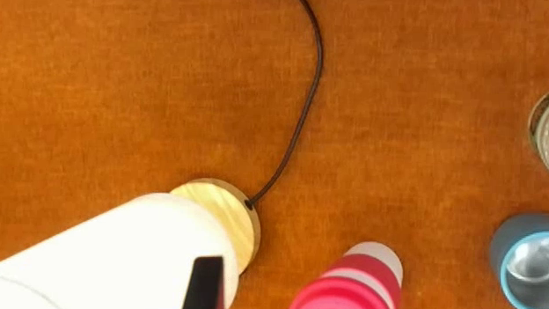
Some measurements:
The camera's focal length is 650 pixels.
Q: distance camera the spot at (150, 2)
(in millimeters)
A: 740 mm
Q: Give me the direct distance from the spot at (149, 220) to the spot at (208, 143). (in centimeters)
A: 20.7 cm
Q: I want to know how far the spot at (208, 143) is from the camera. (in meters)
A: 0.741 m
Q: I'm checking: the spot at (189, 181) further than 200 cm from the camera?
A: no
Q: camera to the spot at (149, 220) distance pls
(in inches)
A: 21.5 in
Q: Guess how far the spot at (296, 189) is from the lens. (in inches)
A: 28.5 in
